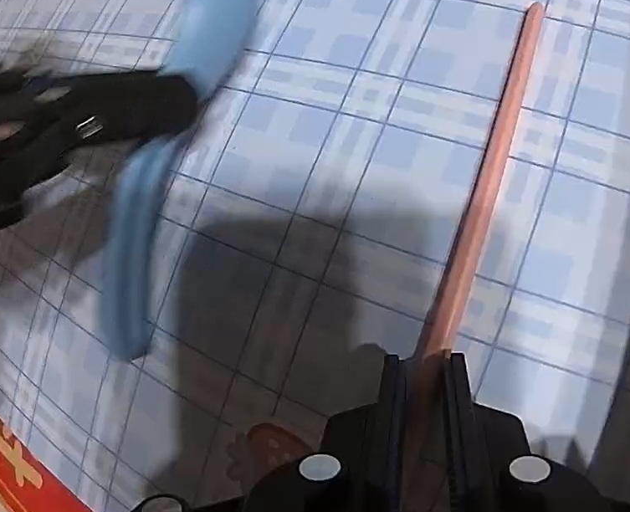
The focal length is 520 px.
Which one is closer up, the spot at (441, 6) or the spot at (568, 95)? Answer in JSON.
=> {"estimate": "spot at (568, 95)"}
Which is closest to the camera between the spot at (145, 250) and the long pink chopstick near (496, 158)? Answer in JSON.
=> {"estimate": "long pink chopstick near (496, 158)"}
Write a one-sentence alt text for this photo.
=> A black gripper holds a long pink stick over a checked cloth while another gripper holds a blue object.
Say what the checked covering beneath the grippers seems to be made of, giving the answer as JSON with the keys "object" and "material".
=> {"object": "checked covering", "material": "fabric or plastic-coated cloth"}
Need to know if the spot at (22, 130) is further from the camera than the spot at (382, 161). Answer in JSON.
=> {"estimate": false}
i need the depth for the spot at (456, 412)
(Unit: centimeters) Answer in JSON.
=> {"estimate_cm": 9.8}
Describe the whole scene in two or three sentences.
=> Two black grippers are working above a surface covered in a blue and white checked pattern. The one at the bottom has a slim, pinkish stick between its jaws, and the one at the left holds a blurry, light blue object. Shadows fall across the surface, and part of something red and orange shows in the bottom left corner.
